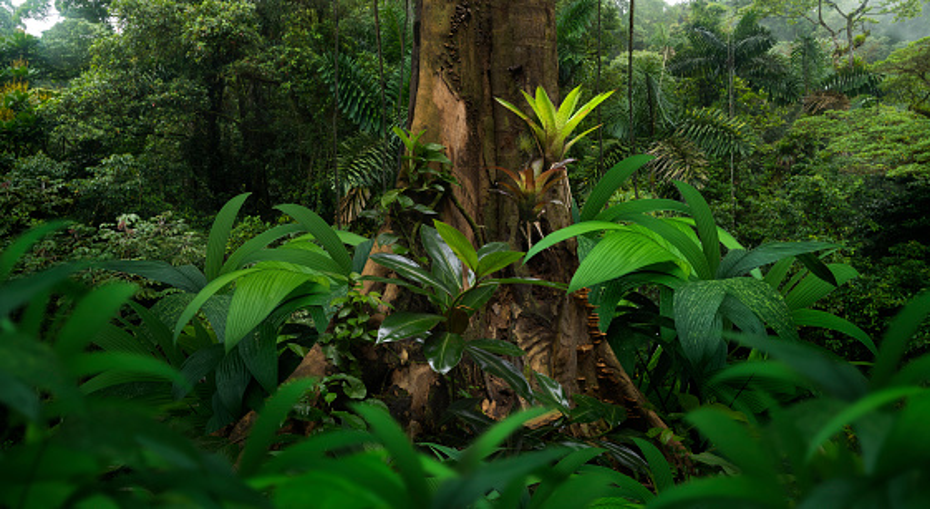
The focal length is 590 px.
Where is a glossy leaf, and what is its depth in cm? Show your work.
Pixel: (619, 257)
Endpoints: (569, 284), (660, 246)
Span in pixels = sqrt((660 - 569)**2 + (284 - 246)**2) = 99 px
Physical span ~ 43.8 cm
Distance = focal length * physical span / span in pixels = 590 * 43.8 / 99 = 261.0 cm
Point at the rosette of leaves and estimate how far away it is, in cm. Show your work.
Pixel: (697, 272)
Endpoints: (561, 229), (869, 342)
Span in pixels = sqrt((869 - 561)**2 + (342 - 229)**2) = 328 px
Physical span ~ 151.1 cm
Distance = focal length * physical span / span in pixels = 590 * 151.1 / 328 = 271.8 cm
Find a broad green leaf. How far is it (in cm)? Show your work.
Pixel: (813, 367)
Endpoints: (730, 335), (866, 390)
Span in pixels = sqrt((866 - 730)**2 + (390 - 335)**2) = 147 px
Physical span ~ 38.5 cm
Distance = focal length * physical span / span in pixels = 590 * 38.5 / 147 = 154.5 cm
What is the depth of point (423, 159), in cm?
299.2
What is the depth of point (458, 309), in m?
2.388
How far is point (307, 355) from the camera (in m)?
2.732
